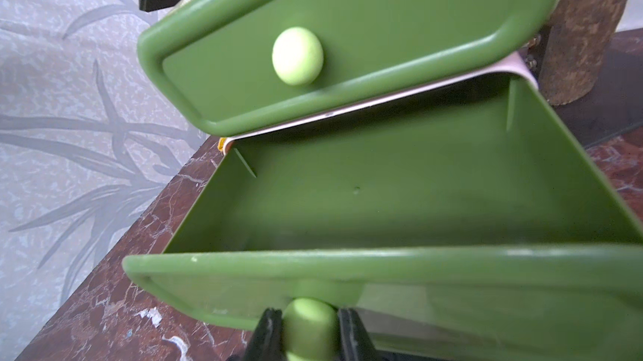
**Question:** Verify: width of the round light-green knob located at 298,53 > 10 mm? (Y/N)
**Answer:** Y

